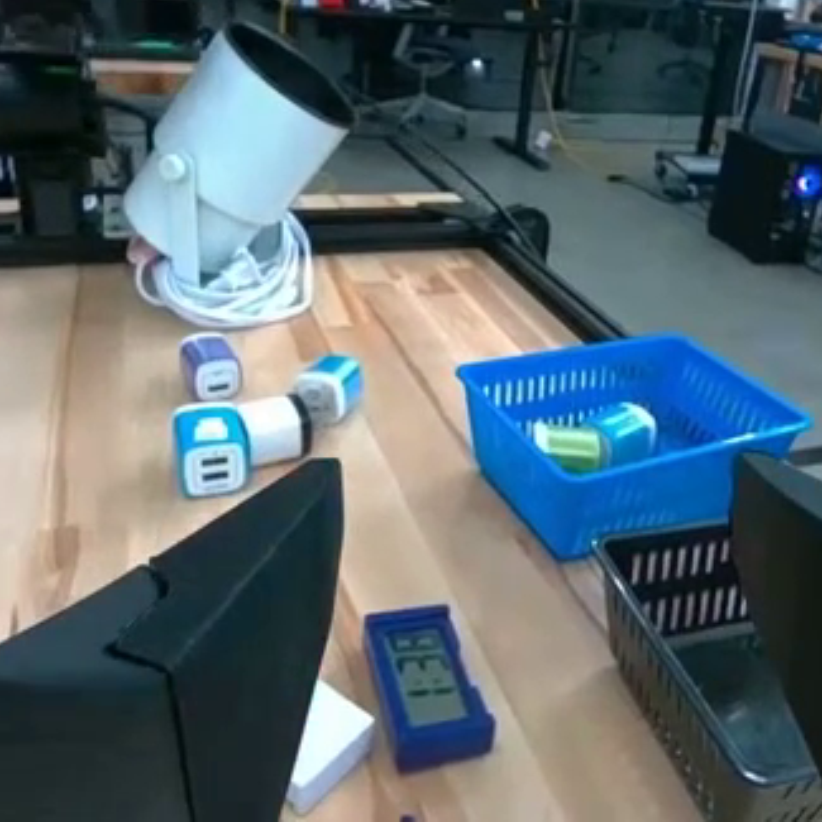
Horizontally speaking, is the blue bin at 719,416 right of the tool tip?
yep

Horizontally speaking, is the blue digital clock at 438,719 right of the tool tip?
nope

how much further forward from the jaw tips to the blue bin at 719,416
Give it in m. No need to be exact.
The blue bin at 719,416: 0.33 meters.

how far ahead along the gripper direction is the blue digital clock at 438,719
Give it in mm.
Around 134 millimeters to go.

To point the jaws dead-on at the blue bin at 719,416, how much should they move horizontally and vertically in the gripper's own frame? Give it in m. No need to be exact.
Go 0.13 meters right and 0.13 meters down.

